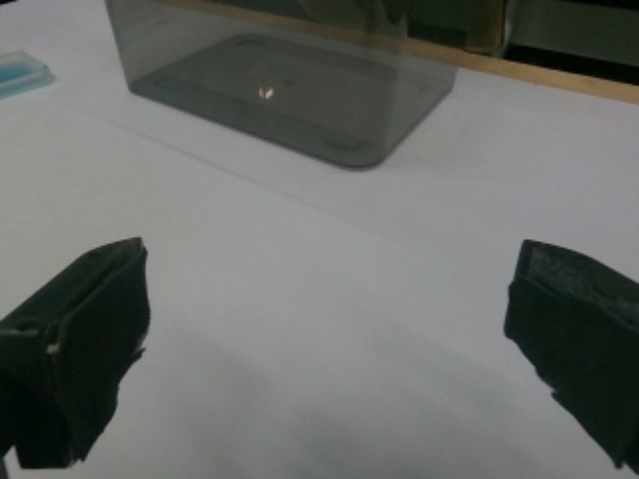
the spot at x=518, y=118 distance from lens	0.327 m
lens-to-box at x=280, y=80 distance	0.253 m
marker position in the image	not in frame
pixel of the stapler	stapler not found
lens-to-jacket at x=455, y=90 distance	can't see any jacket
